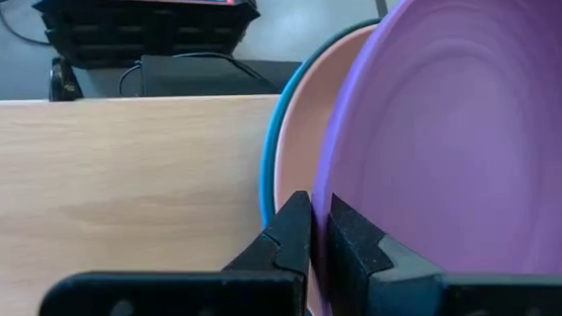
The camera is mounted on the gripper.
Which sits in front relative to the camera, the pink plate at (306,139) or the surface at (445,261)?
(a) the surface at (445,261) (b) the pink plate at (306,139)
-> a
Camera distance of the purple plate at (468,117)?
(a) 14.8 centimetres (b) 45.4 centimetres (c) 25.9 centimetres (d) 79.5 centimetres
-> a
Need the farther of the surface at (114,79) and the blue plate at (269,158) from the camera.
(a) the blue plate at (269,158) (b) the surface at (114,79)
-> b
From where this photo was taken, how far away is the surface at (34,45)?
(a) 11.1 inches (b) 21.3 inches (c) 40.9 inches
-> c
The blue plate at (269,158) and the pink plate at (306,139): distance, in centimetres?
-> 2.6 centimetres
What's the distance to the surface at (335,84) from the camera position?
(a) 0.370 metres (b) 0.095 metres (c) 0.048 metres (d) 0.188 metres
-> d
